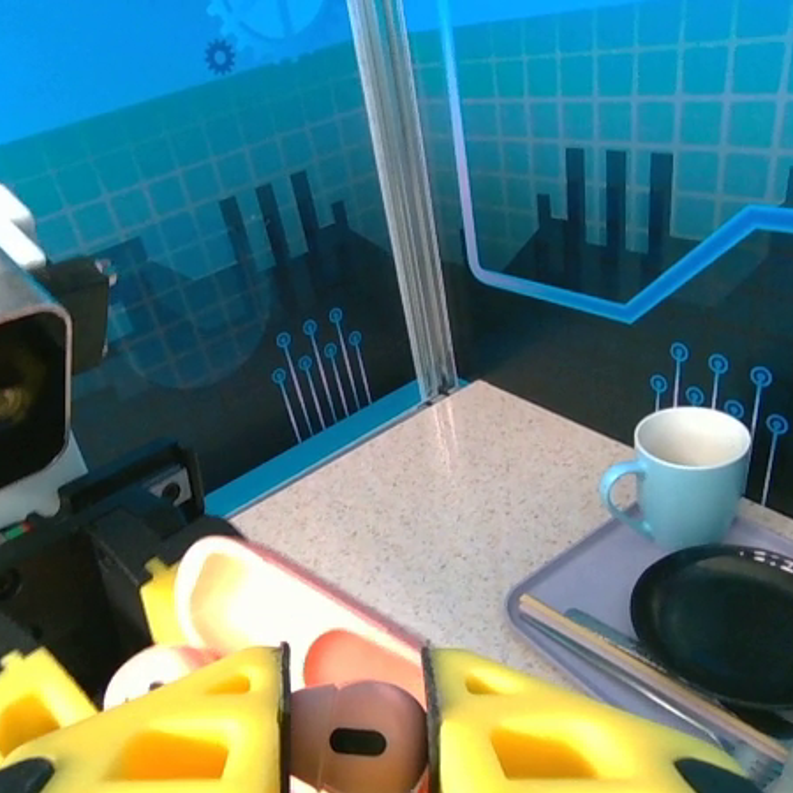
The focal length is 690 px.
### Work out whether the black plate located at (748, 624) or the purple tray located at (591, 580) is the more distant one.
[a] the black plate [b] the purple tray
[b] the purple tray

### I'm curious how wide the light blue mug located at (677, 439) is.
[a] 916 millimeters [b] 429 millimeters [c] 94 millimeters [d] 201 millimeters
[c] 94 millimeters

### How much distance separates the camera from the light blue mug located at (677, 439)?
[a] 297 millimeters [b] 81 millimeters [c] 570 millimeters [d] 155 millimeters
[c] 570 millimeters

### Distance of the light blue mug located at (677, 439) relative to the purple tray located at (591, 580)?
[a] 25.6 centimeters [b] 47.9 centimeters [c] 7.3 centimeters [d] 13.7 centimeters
[d] 13.7 centimeters

